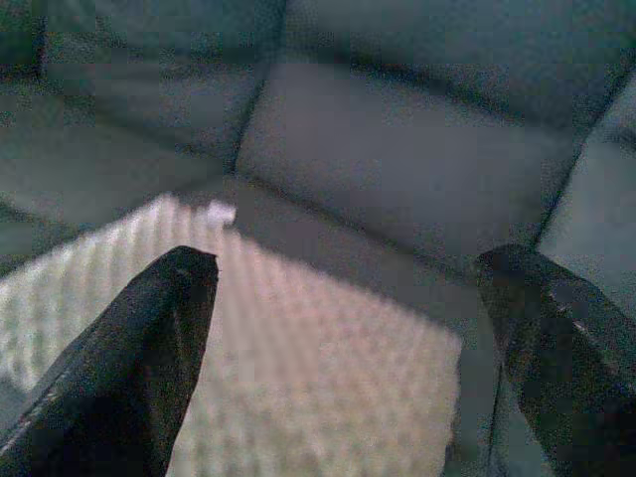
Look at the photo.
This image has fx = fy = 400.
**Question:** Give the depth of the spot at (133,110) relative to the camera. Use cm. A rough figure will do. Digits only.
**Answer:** 85

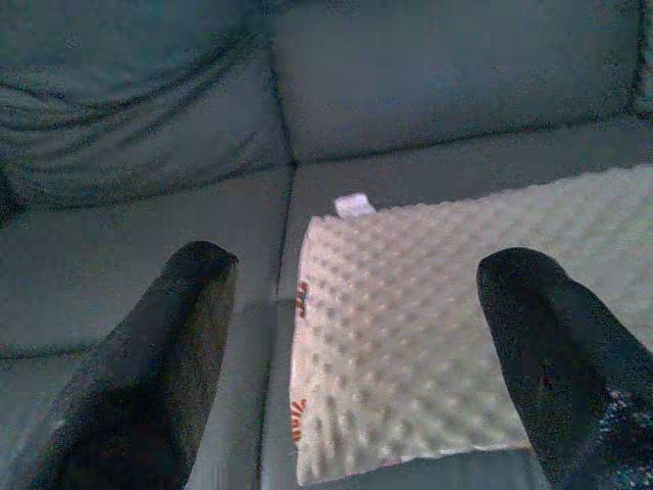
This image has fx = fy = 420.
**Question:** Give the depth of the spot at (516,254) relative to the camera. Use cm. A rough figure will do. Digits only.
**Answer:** 9

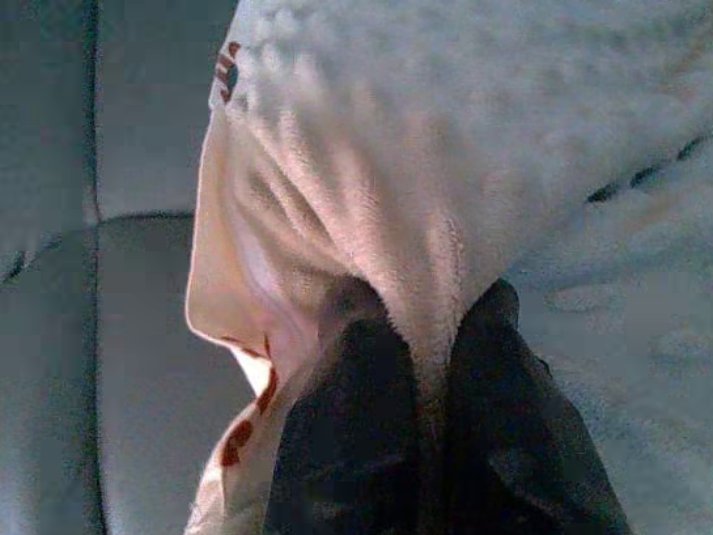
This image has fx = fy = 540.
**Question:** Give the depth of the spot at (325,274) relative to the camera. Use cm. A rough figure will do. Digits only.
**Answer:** 9

